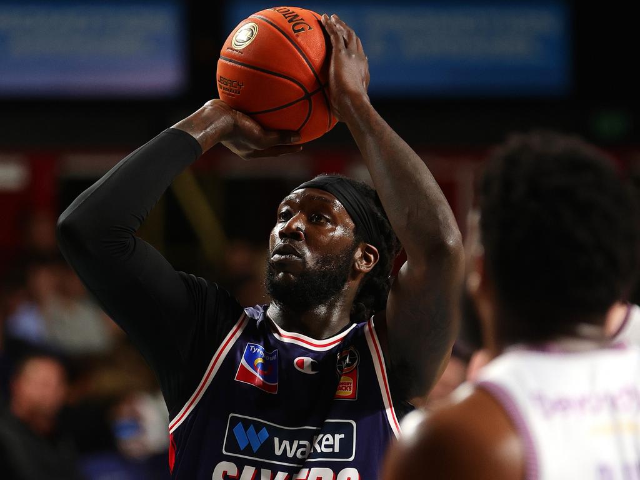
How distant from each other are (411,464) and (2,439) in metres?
7.03

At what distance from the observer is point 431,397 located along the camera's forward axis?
9.65 m

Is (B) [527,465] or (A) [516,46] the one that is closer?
(B) [527,465]

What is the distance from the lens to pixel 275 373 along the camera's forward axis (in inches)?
199

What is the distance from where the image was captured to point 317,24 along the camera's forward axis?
5648 mm

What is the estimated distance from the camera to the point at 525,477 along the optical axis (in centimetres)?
277

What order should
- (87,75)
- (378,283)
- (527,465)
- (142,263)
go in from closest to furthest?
(527,465) → (142,263) → (378,283) → (87,75)

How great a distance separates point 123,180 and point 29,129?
1273 cm

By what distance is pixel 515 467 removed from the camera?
2.76m

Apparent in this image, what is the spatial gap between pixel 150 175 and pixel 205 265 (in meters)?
12.5

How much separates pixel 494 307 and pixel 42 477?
689cm

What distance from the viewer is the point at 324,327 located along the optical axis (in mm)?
5453

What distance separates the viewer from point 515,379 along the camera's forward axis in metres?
2.91

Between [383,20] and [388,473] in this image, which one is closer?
[388,473]

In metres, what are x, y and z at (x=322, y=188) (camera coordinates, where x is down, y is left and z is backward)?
(-0.17, -0.01, -5.66)

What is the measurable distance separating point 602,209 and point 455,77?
47.8 ft

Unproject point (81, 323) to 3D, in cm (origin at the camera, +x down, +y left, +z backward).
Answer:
(70, 199, -1462)

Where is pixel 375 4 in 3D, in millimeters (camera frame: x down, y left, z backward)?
(-2309, -549, -17187)

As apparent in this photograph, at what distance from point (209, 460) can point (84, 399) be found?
690 cm

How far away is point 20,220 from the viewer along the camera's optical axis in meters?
16.6

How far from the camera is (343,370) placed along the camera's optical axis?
506 cm

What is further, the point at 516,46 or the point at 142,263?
the point at 516,46

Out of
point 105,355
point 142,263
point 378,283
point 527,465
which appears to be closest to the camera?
point 527,465
